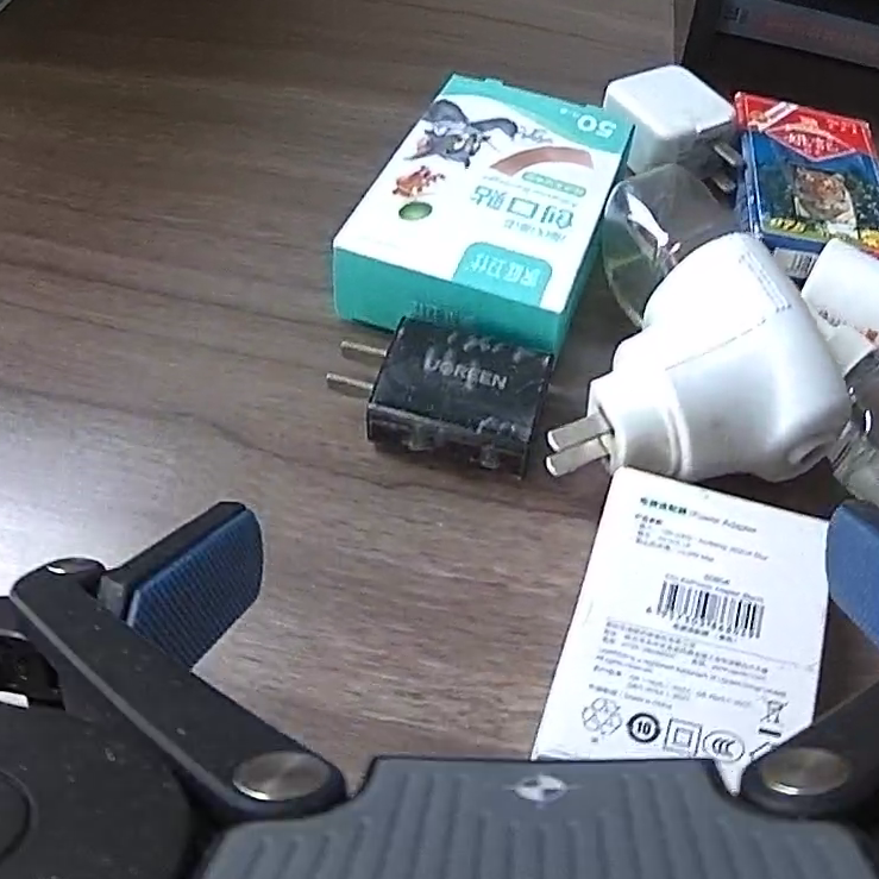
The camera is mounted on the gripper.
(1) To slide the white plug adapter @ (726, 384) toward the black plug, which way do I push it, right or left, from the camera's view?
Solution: Left
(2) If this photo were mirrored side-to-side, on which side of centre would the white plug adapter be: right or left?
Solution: Left
